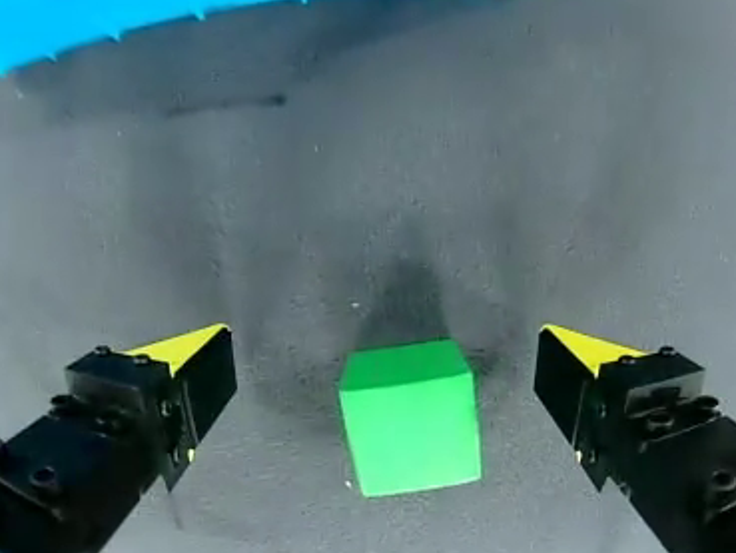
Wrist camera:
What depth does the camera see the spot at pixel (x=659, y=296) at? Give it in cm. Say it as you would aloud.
Eleven centimetres.
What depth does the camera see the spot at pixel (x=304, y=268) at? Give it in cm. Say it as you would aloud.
Eleven centimetres.
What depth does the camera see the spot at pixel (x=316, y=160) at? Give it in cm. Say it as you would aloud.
Eleven centimetres.
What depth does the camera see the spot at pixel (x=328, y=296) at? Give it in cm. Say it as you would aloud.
Eleven centimetres.
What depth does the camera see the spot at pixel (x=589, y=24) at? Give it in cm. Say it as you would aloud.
Ten centimetres.
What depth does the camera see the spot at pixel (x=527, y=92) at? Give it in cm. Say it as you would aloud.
Ten centimetres.
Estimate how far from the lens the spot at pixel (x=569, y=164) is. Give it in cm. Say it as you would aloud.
Ten centimetres.
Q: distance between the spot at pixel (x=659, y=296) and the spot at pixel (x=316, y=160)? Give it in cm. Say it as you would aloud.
Eleven centimetres.
